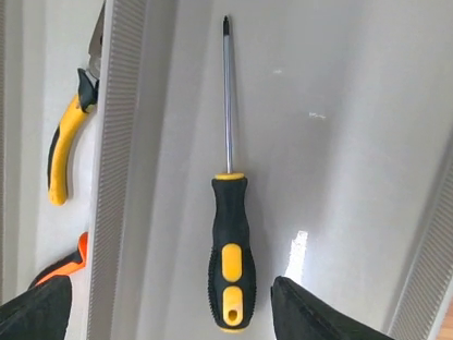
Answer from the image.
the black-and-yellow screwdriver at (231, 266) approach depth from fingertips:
0.044 m
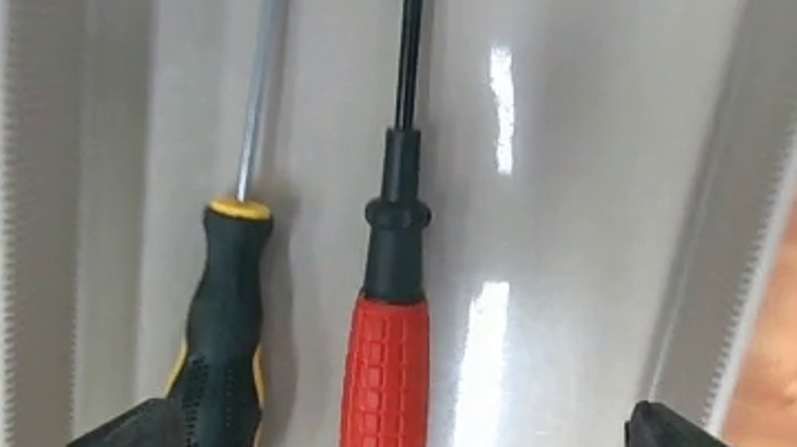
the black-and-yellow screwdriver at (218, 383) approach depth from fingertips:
0.044 m
